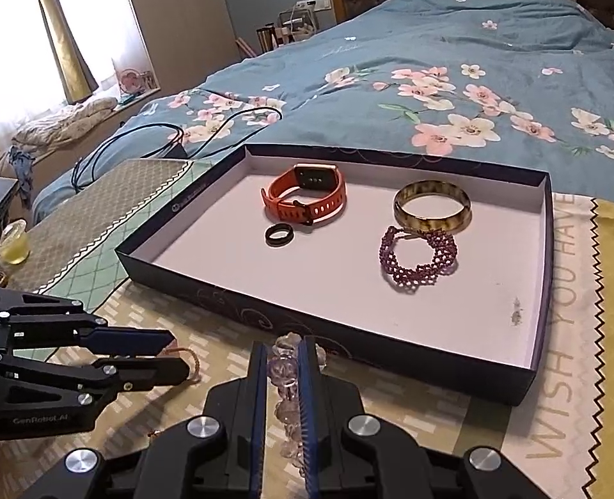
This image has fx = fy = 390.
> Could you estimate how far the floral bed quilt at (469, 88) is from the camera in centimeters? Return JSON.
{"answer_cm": 71.6}
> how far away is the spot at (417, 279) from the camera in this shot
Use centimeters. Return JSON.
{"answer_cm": 24.8}
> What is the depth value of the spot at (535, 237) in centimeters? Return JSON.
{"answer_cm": 25.7}
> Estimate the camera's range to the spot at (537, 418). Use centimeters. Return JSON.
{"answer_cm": 15.8}
